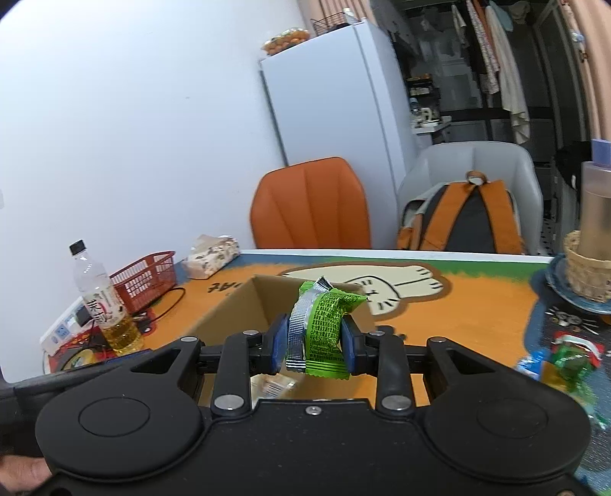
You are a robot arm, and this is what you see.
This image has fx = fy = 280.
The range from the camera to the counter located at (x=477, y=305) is 34.9 cm.
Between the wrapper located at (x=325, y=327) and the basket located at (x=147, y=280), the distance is 61.3 cm.
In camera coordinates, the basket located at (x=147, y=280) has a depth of 59.2 cm.
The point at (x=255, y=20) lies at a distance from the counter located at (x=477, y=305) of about 154.8 cm.
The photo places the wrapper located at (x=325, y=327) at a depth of 12.7 cm.
